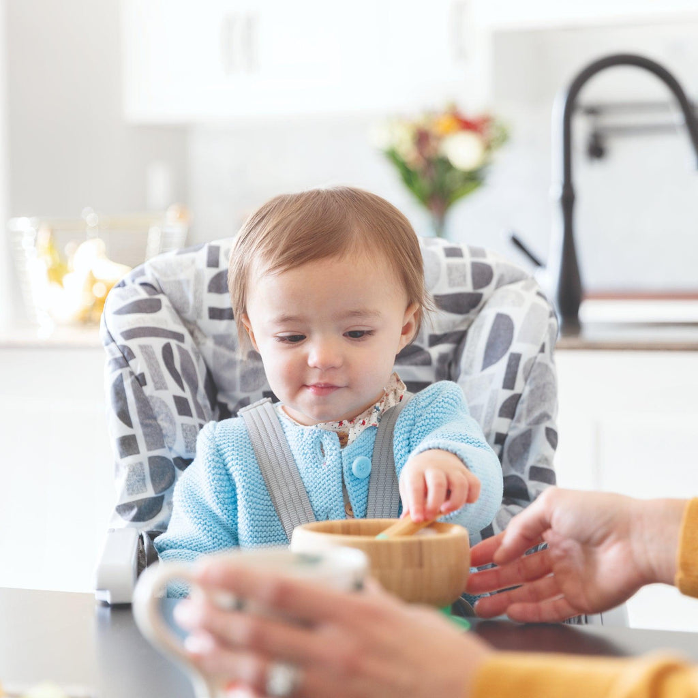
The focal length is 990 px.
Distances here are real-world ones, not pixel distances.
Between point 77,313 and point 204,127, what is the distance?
1934 millimetres

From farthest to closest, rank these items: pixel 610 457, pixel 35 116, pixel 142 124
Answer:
pixel 142 124
pixel 35 116
pixel 610 457

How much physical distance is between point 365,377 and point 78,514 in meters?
1.56

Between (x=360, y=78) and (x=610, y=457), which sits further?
(x=360, y=78)

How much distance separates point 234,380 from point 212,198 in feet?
10.4

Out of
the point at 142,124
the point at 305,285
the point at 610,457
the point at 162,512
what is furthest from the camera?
the point at 142,124

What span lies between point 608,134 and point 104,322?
307cm

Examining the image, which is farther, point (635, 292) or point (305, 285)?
point (635, 292)

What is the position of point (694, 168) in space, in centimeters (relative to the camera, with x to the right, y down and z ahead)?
(76, -39, 218)

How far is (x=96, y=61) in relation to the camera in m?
3.80

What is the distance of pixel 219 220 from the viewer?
4484 millimetres

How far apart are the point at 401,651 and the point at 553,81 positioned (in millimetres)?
3830

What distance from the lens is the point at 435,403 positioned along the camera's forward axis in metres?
1.18

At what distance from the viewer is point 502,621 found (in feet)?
2.89

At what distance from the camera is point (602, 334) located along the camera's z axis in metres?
2.24

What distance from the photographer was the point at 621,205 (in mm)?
4047

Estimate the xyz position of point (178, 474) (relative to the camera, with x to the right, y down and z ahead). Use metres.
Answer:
(-0.23, 0.17, 1.36)

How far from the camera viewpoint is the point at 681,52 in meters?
3.91

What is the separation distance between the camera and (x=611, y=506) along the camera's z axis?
36.5 inches

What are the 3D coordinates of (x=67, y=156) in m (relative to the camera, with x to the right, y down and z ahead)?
(-1.03, -0.70, 3.62)

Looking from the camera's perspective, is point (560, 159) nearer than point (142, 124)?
Yes

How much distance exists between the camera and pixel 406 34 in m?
3.62

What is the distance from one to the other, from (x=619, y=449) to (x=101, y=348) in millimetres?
1226
